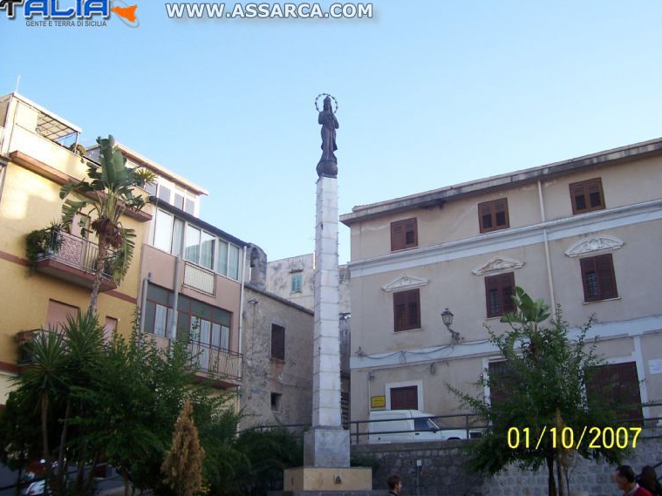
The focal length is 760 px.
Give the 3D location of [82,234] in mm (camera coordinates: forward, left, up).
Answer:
(23369, 7632, 428)

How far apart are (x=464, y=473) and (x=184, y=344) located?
8.23 meters

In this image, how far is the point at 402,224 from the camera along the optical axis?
95.0 feet

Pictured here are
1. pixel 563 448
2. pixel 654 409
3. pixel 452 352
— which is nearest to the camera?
pixel 563 448

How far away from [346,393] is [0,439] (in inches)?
837

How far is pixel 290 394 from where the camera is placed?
1204 inches

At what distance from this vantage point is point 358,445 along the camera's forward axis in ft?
71.8

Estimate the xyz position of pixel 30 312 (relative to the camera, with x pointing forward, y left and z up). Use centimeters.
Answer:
(2133, 840, -181)

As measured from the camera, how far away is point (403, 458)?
66.6ft

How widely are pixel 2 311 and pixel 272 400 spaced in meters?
12.3

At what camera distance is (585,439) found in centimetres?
1376

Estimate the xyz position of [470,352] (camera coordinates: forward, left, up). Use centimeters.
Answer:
(2586, -474, -355)

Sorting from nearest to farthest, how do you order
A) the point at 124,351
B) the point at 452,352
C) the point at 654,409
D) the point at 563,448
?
the point at 563,448
the point at 124,351
the point at 654,409
the point at 452,352

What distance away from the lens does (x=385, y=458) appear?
20618 mm

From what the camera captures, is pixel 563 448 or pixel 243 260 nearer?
pixel 563 448

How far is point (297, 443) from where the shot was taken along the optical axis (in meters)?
20.2

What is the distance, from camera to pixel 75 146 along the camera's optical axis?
24951 mm

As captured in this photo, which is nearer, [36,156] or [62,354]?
[62,354]

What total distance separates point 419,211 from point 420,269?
2.27 m

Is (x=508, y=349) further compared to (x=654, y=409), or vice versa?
(x=654, y=409)

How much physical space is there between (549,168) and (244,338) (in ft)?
41.6

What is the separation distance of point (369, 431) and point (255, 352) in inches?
247

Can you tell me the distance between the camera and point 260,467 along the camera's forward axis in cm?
1918
